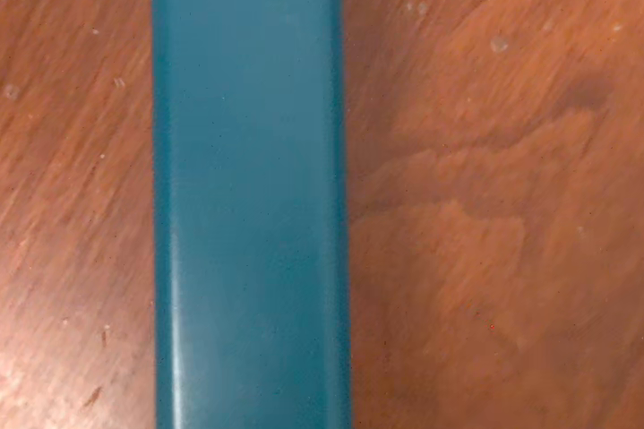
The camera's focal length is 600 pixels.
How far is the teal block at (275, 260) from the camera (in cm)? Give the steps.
Real size ≈ 2.6 cm
Edge pixels: (155, 262), (347, 260)
Size in pixels = sqrt((347 - 155)^2 + (262 - 260)^2) = 192 px
Depth = focal length * real size / size in pixels = 600 * 2.6 / 192 = 8.1 cm
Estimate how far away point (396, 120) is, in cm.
11.7
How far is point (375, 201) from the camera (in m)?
0.116
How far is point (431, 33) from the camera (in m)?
0.118
